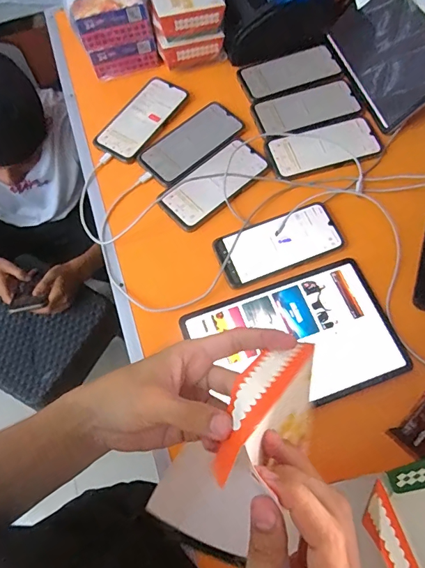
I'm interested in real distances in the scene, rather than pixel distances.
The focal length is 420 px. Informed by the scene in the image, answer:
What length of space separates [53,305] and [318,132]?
608 mm

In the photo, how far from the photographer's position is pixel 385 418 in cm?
48.1

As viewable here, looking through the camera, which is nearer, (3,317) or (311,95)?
(311,95)

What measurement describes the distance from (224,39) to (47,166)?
580 millimetres

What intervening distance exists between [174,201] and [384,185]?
0.993 ft

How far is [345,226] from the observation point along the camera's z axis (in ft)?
1.900

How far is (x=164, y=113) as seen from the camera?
2.239ft

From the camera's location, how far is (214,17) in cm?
66.3

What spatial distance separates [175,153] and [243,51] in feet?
0.715

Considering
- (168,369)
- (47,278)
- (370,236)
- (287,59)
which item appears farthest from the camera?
(47,278)

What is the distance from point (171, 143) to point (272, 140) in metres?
0.160

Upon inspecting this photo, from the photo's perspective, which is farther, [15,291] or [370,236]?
[15,291]

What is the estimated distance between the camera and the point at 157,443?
12.67 inches

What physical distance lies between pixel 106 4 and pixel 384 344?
2.114 feet

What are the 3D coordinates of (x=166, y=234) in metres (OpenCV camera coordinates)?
(-0.066, -0.071, 0.599)

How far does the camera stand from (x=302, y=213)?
59.0cm

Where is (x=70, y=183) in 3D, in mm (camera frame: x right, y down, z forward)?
(-383, -272, 1129)

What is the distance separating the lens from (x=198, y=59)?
71.5 centimetres

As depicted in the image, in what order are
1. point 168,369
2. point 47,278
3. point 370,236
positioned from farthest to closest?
point 47,278
point 370,236
point 168,369

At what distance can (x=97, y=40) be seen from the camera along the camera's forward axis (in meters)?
0.676

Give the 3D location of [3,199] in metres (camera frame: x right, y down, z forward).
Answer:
(-0.564, -0.229, 1.130)

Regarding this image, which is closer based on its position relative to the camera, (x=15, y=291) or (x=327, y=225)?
(x=327, y=225)

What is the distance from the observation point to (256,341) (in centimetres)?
30.6
